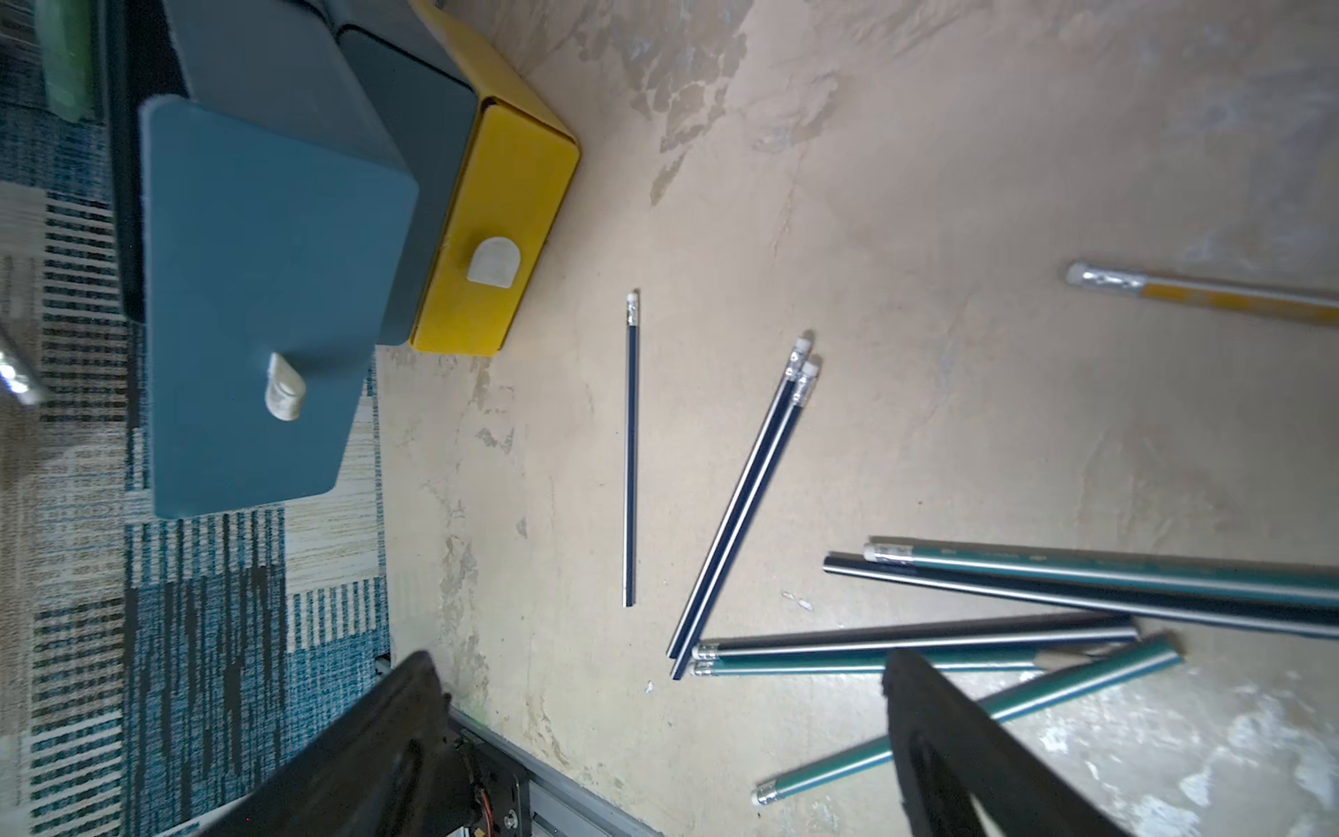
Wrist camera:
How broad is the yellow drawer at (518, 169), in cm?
6.7 cm

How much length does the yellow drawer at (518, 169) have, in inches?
It measures roughly 7.0 in.

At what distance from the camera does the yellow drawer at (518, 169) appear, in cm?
Roughly 31.8 cm from the viewpoint.

